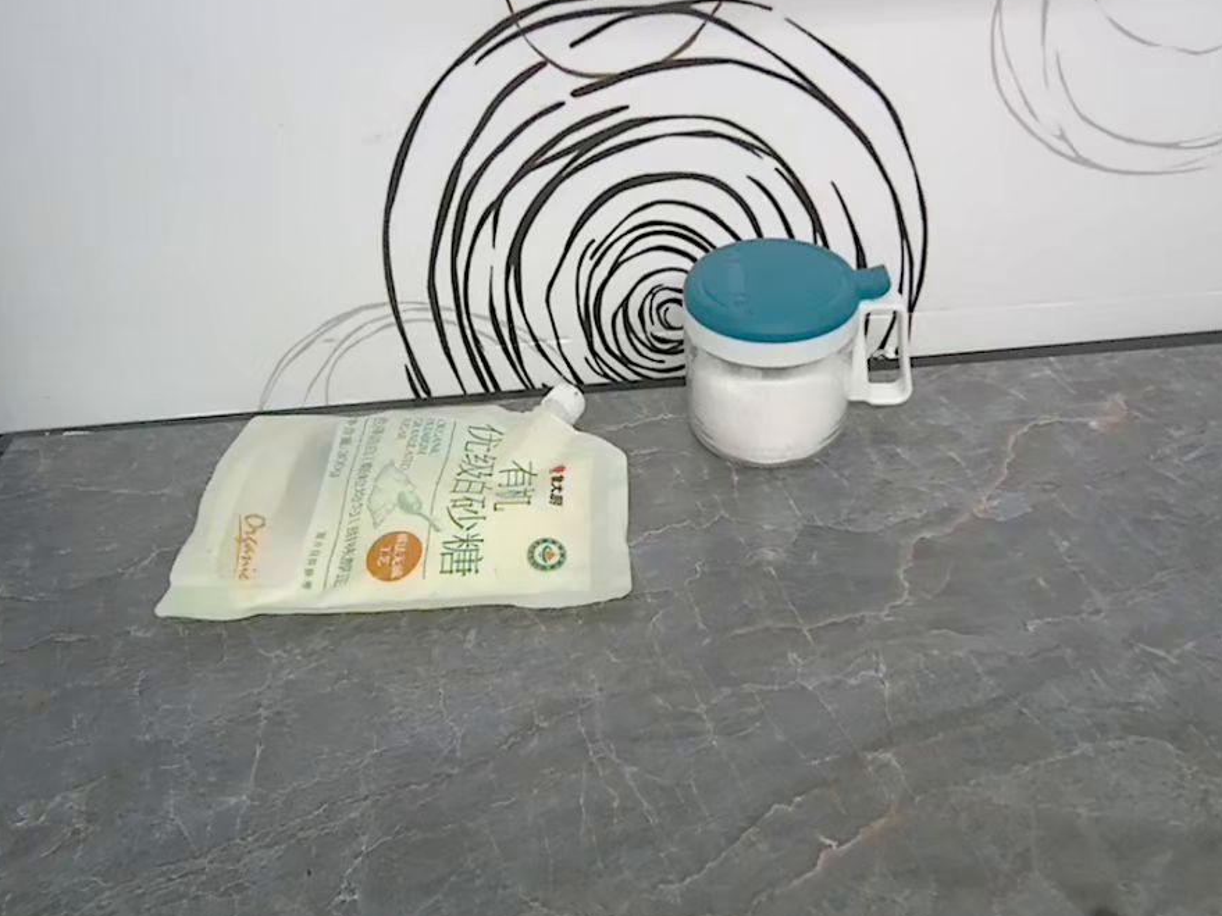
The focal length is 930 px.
Query: If I put my fingers on the right side of the white pouch, from the camera's view, are they between the white pouch and the teal lid? Return JSON.
Result: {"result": "yes"}
Query: If a scanner read this picture from top to bottom, which of the white pouch or the teal lid would get scanned first? Return JSON.
Result: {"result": "the teal lid"}
Query: If this photo were rotated 90 degrees counterclockwise, would the teal lid be above or below the white pouch? Return JSON.
Result: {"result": "above"}
Query: If the picture loses rows of pixels from its bottom, does the teal lid outlast the white pouch? Return JSON.
Result: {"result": "yes"}
